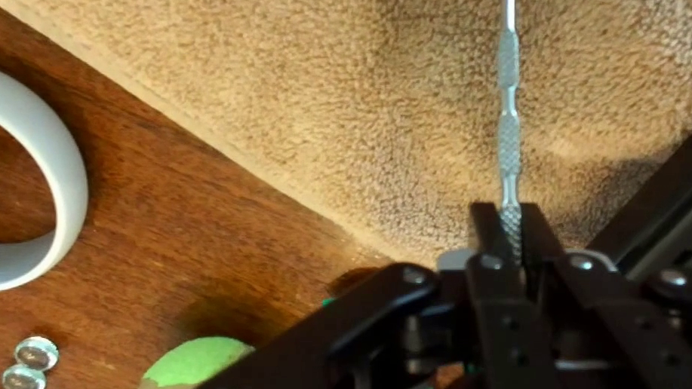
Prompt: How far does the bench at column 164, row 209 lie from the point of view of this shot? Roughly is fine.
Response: 0.25 meters

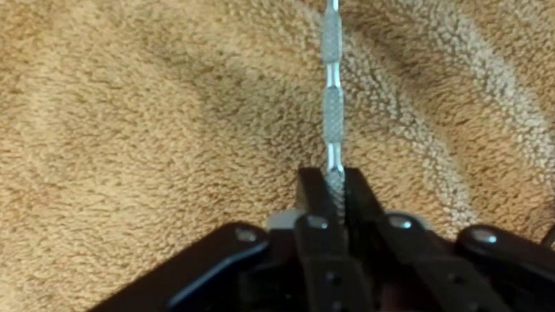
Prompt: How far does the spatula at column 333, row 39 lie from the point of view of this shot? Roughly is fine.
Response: 0.17 meters

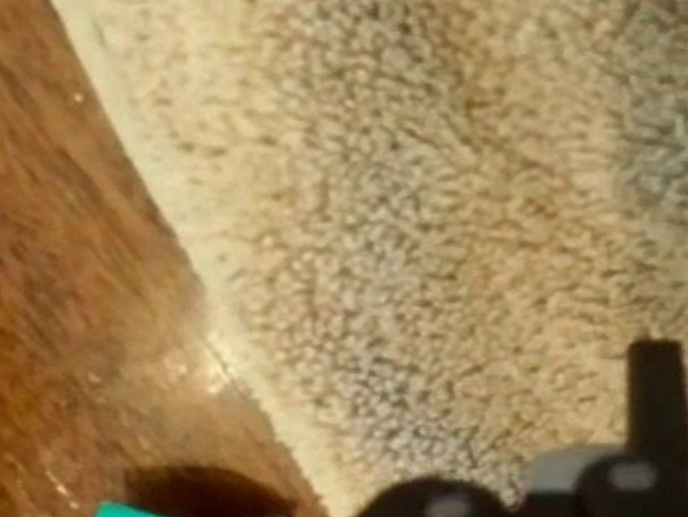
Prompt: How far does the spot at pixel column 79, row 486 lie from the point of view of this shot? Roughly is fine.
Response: 0.22 meters

